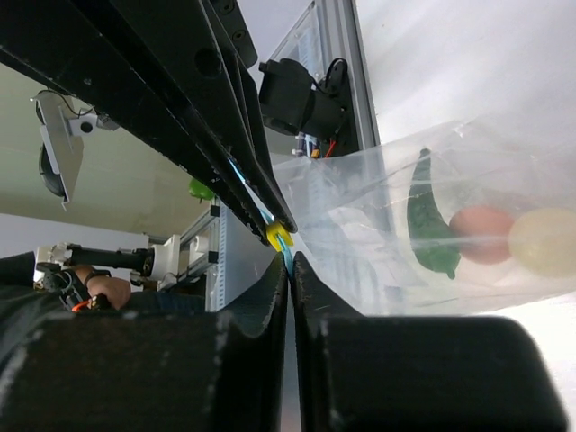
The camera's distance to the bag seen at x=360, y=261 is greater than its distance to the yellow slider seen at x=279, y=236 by 26 centimeters.
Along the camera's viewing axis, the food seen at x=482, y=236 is 32 centimeters out.
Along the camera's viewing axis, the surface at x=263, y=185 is 16 centimeters out.
